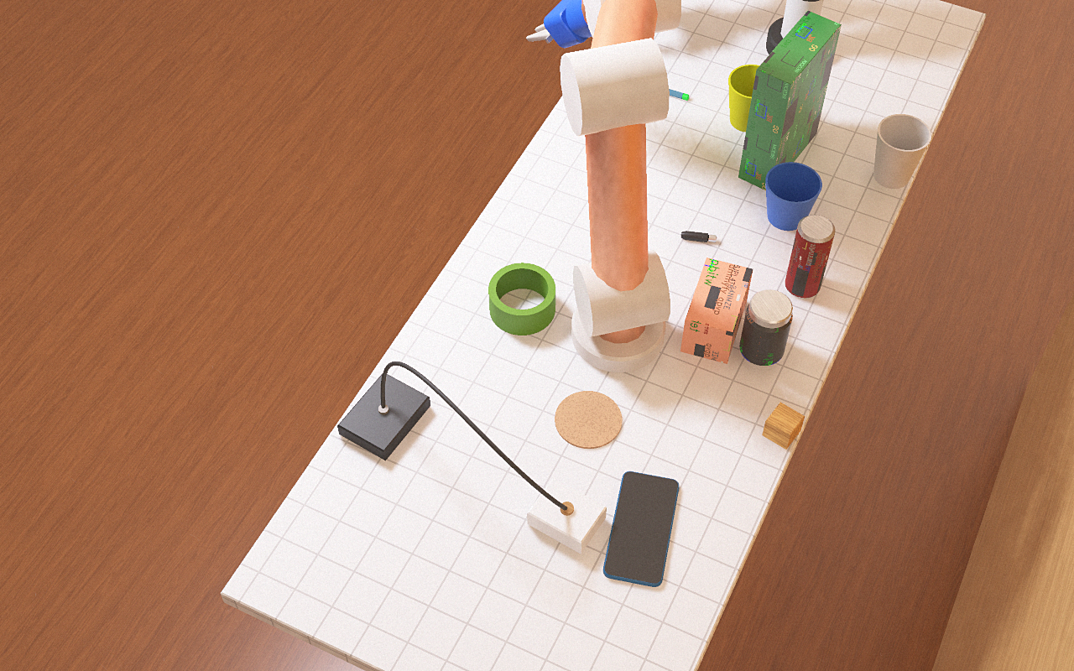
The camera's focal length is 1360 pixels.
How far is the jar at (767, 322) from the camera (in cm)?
202.2
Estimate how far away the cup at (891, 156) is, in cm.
205.8
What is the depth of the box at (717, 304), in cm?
197.1
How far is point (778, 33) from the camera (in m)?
2.311
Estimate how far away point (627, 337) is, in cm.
191.2
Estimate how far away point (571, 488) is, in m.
1.786
